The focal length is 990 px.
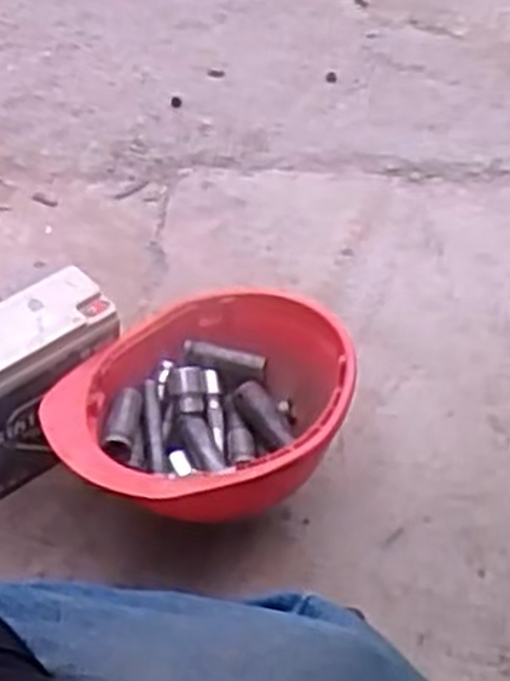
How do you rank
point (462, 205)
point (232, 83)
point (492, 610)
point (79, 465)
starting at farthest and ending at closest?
point (232, 83)
point (462, 205)
point (492, 610)
point (79, 465)

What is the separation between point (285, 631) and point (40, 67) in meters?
1.146

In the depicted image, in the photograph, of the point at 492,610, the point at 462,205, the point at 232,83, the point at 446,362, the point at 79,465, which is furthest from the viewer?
the point at 232,83

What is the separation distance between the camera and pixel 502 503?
3.093ft

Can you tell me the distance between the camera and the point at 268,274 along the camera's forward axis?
3.685 ft

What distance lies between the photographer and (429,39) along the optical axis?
1466mm

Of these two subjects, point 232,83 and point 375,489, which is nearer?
point 375,489

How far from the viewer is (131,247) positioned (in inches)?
45.04

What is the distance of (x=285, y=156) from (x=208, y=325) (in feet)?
1.338

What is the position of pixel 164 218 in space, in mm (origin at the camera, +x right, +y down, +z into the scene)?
(-109, -146, 1181)

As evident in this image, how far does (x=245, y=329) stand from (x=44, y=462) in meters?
0.227

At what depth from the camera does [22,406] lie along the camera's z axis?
86.5 centimetres

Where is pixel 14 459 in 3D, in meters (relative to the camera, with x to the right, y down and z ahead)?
(-0.221, 0.110, 0.900)

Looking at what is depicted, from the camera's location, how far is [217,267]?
1123 millimetres

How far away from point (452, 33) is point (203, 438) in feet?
2.813

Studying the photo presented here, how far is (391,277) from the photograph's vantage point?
1.130 m

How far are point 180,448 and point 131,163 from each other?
1.584ft

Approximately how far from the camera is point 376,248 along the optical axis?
1.150 metres

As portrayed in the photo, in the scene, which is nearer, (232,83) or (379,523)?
(379,523)

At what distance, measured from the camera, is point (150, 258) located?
112.9 centimetres

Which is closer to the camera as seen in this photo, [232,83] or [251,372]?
[251,372]

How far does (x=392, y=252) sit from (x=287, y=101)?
0.303 metres

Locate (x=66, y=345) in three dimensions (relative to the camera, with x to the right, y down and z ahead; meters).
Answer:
(-0.165, 0.004, 0.855)
